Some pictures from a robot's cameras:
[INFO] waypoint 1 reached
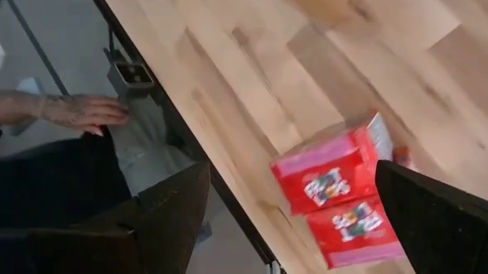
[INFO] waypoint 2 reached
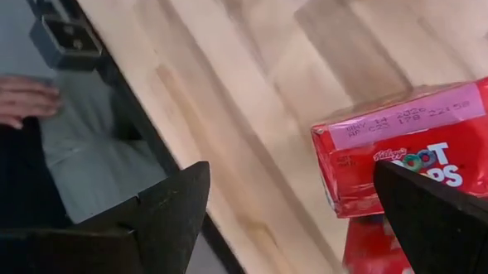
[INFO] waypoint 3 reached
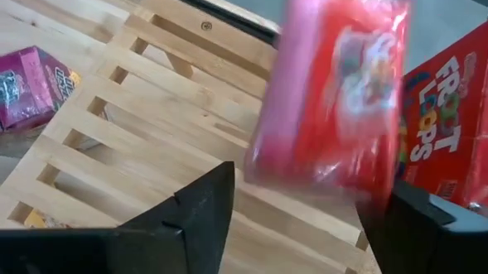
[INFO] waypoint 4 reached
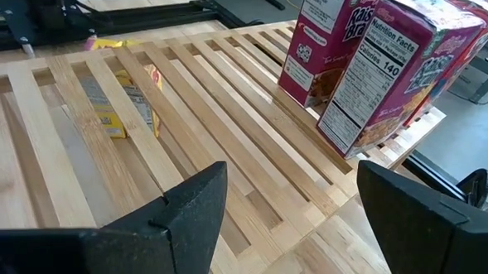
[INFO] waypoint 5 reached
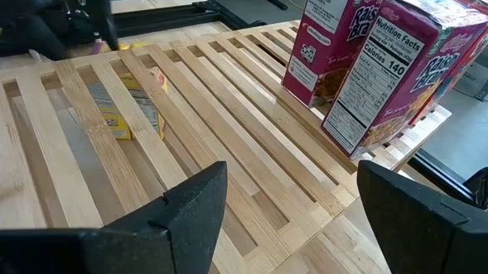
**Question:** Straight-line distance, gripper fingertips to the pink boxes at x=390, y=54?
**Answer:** The distance from the fingertips to the pink boxes at x=390, y=54 is 11.2cm.

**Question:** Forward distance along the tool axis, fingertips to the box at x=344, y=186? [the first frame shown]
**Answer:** The approach-axis offset between the TCP and the box at x=344, y=186 is 4.9cm.

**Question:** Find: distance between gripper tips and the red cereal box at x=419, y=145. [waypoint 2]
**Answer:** The gap between the jaw tips and the red cereal box at x=419, y=145 is about 6.0cm.

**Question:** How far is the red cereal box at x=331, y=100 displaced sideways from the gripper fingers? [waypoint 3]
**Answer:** Relative to the jaws, the side-to-side position of the red cereal box at x=331, y=100 is 0.8cm to the right.

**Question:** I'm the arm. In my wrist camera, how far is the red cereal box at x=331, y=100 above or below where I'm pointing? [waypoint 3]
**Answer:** In the wrist view, the vertical jog that puts the tool tip in line with the red cereal box at x=331, y=100 is 3.5cm up.

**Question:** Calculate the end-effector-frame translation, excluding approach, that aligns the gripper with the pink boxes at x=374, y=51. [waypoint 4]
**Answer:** The planar move that aligns the end effector with the pink boxes at x=374, y=51 is 5.9cm to the right and 4.0cm up.

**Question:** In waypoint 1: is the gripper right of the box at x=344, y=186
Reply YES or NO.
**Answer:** NO

